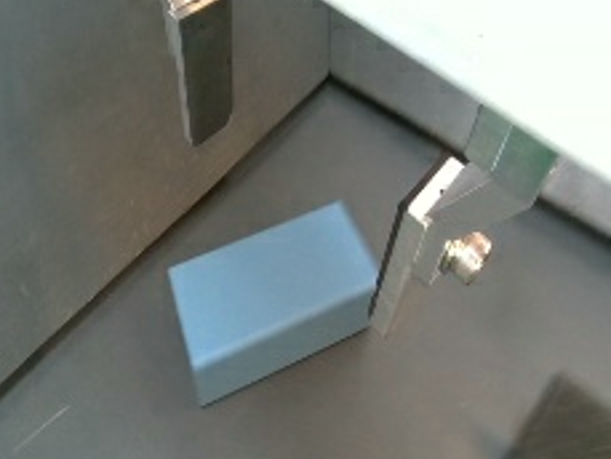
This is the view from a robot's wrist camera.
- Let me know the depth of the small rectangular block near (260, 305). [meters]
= 0.20
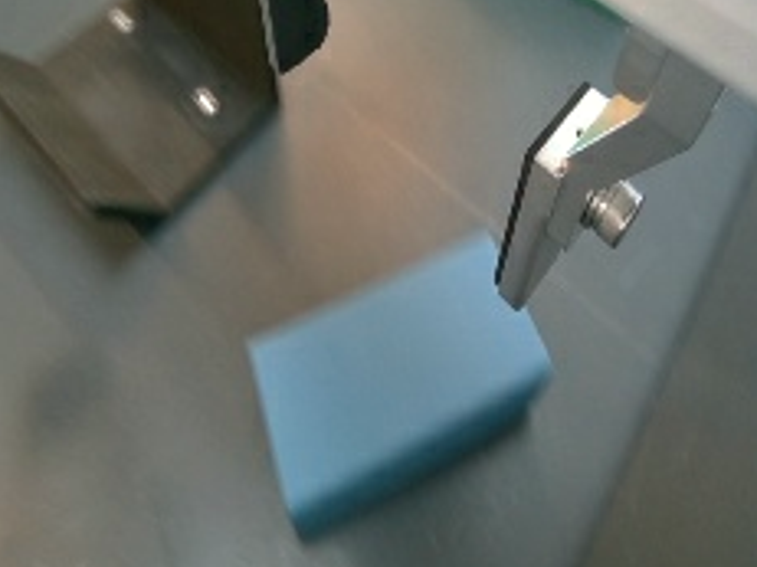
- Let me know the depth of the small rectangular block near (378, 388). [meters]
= 0.18
